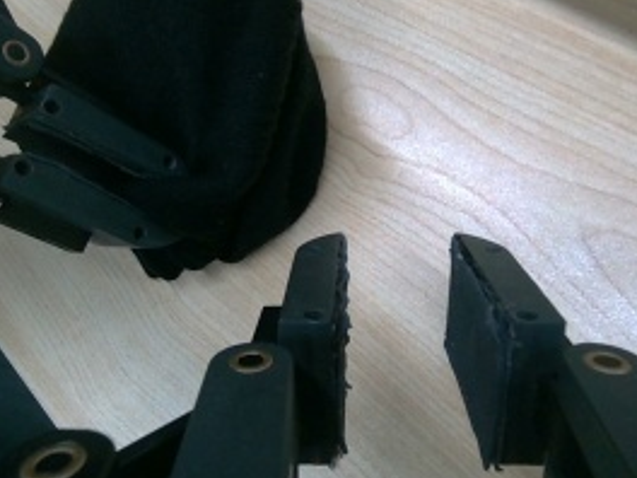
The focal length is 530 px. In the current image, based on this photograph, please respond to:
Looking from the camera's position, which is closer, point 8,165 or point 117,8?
point 8,165

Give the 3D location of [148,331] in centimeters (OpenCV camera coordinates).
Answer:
(-5.0, 2.7, 15.7)

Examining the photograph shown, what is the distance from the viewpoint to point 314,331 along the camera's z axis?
0.240ft

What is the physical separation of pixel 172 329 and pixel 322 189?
5.9 centimetres

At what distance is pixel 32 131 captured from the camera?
0.113 meters

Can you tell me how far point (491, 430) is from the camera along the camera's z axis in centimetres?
7.6

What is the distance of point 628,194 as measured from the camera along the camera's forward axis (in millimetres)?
121

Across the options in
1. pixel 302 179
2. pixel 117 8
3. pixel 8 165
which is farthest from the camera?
pixel 302 179

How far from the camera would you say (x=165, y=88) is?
0.130 meters

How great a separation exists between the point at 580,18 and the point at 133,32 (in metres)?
0.114

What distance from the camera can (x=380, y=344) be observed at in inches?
5.22

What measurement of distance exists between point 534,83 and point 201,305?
11.0 centimetres

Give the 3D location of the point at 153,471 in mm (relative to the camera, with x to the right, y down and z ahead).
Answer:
(-20, 28, 64)

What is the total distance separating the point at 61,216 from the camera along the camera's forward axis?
11.4 centimetres

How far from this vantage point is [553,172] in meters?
0.128

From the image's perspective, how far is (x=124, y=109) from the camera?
13.3 cm

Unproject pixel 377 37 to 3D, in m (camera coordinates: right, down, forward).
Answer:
(0.018, -0.060, 0.156)

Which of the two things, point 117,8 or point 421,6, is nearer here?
point 117,8

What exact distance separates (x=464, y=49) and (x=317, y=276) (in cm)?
9.5

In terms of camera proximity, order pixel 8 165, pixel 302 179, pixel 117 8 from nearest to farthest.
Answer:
pixel 8 165, pixel 117 8, pixel 302 179

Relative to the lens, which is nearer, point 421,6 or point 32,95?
point 32,95

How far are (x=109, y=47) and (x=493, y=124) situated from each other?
3.86 inches

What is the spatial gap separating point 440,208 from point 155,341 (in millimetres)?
90
